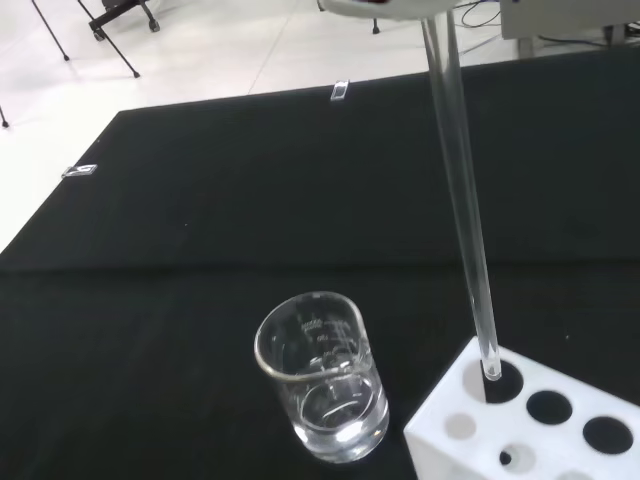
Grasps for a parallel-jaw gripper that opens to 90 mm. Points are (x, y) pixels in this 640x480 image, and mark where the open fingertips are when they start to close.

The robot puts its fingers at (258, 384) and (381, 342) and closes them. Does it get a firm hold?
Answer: Yes

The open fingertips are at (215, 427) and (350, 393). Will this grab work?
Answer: No

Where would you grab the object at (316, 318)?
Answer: [[253, 392], [385, 335]]

